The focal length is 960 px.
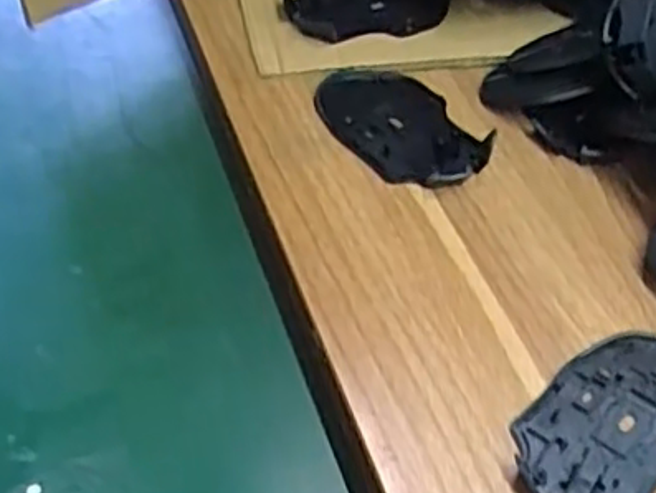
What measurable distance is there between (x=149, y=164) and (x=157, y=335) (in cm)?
12.6

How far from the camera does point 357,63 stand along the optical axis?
610 mm

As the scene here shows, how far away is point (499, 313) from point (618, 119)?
0.14 m

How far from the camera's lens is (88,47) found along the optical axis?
0.67 m

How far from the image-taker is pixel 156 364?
47.4 centimetres

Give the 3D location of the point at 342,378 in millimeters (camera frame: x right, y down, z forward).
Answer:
(7, 60, 443)

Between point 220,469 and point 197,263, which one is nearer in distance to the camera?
point 220,469

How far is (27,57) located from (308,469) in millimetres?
377

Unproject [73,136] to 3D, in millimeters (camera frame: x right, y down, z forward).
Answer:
(-155, -67, 599)

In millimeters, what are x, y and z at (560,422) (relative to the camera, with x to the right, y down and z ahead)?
(105, 79, 426)

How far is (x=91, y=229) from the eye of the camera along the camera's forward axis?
1.759 ft

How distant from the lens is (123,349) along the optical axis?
1.580 feet

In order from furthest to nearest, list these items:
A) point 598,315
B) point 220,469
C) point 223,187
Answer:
point 223,187
point 598,315
point 220,469

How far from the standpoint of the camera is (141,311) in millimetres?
498

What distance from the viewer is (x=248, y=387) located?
464mm

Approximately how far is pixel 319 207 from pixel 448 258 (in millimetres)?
76

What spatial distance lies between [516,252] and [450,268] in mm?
39

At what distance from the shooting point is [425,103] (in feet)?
1.90

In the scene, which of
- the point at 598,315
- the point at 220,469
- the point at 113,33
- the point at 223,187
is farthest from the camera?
the point at 113,33

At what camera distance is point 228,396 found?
1.512 feet

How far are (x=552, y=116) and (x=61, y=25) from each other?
0.35 metres

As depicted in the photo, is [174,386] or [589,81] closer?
[174,386]

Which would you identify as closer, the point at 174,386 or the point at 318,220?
the point at 174,386
